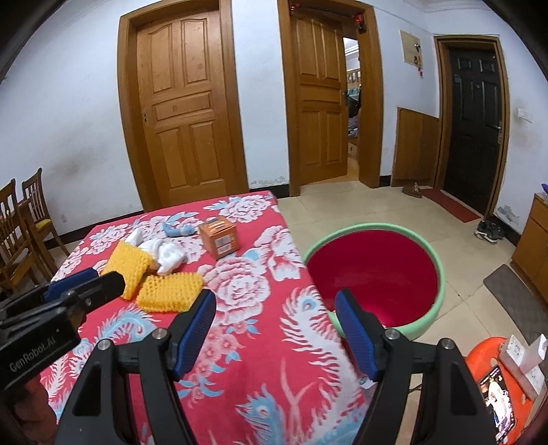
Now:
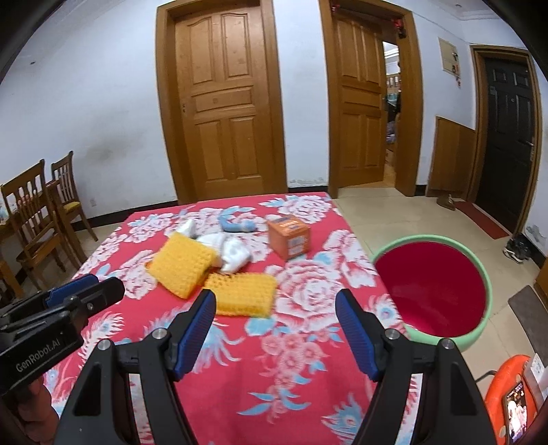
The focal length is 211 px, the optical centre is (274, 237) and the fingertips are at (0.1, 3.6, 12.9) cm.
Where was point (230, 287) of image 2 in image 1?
[163, 287]
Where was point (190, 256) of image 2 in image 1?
[132, 262]
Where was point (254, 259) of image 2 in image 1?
[189, 260]
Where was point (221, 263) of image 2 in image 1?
[157, 266]
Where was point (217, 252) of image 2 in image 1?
[153, 256]
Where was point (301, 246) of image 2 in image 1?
[229, 245]
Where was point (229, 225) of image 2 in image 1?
[172, 231]
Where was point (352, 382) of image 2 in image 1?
[265, 373]
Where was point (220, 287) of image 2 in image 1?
[155, 287]
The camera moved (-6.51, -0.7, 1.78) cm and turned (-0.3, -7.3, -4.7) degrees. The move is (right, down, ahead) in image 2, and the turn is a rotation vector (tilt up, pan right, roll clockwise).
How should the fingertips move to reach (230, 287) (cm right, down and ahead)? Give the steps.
Match in image 1: (163, 287)
Lens distortion: too large to triangulate
Depth ≈ 23.3 cm
Right of the camera ≈ -5.0 cm
Down from the camera ≈ 5.7 cm
Offset = (right, down, depth) - fingertips = (-5.0, 5.7, 23.3) - (0.1, 3.6, 12.9) = (-5.1, 2.1, 10.4) cm
Between the fingers? no
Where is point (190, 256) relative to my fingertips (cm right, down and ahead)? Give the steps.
Match in image 1: (132, 262)
Lens distortion: too large to triangulate
Depth ≈ 25.7 cm
Right of the camera ≈ -10.8 cm
Down from the camera ≈ 2.4 cm
Offset = (right, down, depth) - fingertips = (-10.8, 2.4, 25.7) - (0.1, 3.6, 12.9) = (-10.9, -1.2, 12.8) cm
Between the fingers? no
